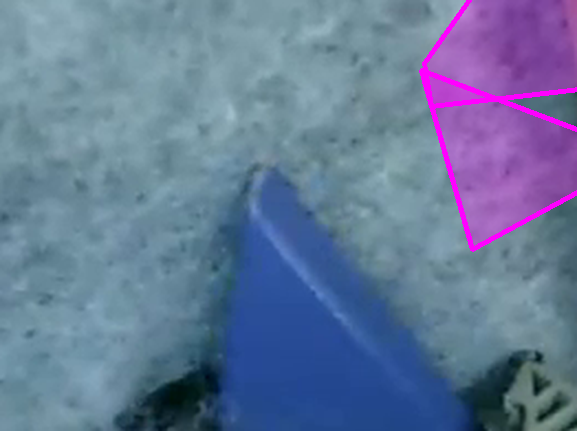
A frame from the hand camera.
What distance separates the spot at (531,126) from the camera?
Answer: 0.100 meters
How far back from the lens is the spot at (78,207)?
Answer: 0.100 meters
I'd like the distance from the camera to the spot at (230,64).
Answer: 0.093 meters
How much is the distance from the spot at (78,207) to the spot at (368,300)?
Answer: 0.032 meters
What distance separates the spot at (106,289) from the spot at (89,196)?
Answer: 0.012 meters
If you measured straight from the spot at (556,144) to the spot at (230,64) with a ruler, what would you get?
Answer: 0.034 meters
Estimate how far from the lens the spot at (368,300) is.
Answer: 0.105 meters
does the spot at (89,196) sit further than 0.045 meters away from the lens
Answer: yes
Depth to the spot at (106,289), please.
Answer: 0.106 meters
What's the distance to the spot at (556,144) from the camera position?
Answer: 0.101 meters
